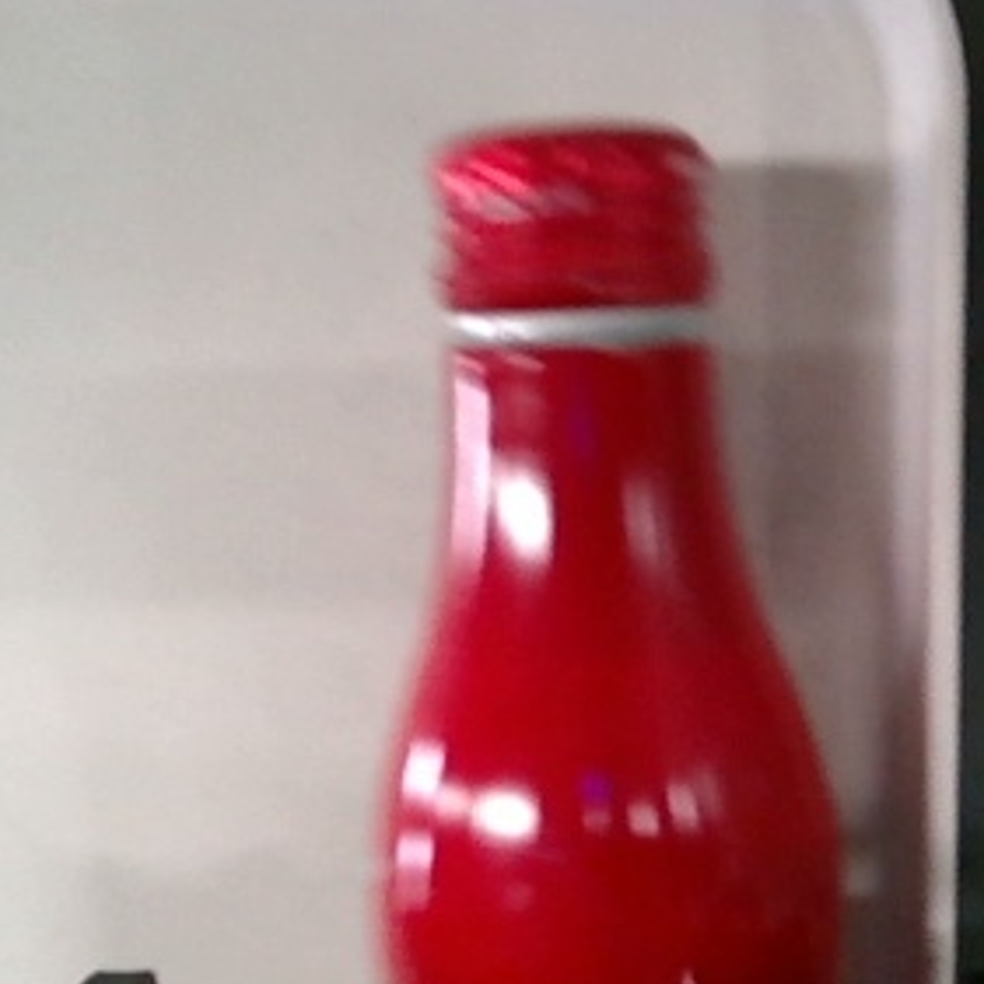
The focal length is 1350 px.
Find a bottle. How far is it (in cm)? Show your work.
Position in the image: (614, 849)
Edges: (397, 749), (814, 749)
Span in the image = 814 - 397 = 417 px
Actual span ≈ 4.7 cm
Depth = focal length * actual span / span in the image = 1350 * 4.7 / 417 = 15.2 cm
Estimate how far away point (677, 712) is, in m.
0.143
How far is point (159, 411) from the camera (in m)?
0.201
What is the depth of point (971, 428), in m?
0.171
